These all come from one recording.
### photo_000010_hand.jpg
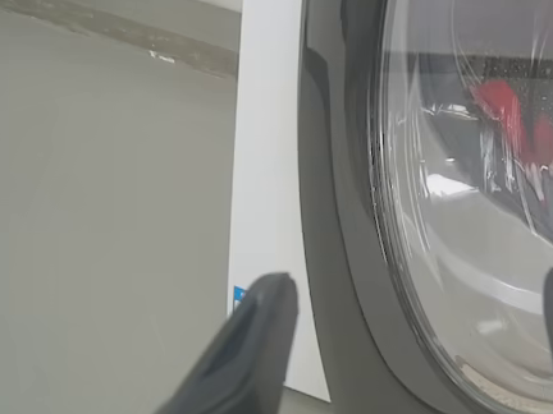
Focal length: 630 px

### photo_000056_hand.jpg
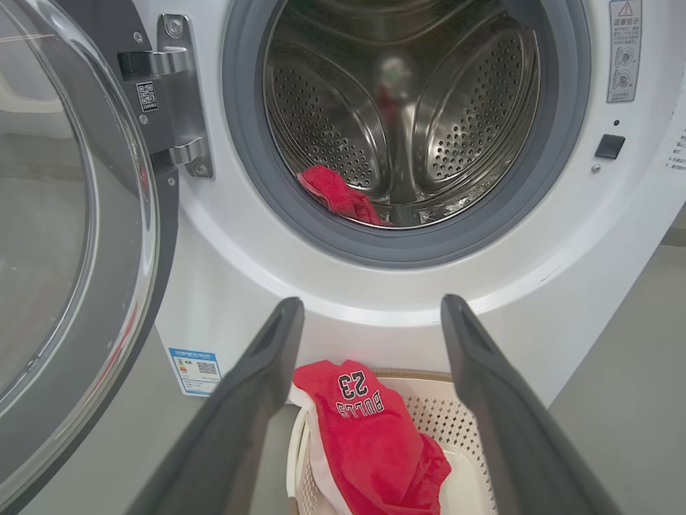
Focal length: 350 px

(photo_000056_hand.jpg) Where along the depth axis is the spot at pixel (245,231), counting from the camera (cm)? Around 40.5 centimeters.
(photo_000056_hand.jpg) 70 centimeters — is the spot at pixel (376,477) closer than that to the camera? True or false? True.
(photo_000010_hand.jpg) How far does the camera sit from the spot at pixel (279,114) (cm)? Around 51.6 centimeters.
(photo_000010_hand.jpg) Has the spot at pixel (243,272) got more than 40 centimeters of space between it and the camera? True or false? True.
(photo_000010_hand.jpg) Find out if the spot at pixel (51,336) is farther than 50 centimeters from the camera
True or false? True.
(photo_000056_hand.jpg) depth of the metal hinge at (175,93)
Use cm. Around 31.7 centimeters.
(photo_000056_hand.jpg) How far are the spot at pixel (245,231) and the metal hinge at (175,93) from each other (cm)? Around 14.9 centimeters.
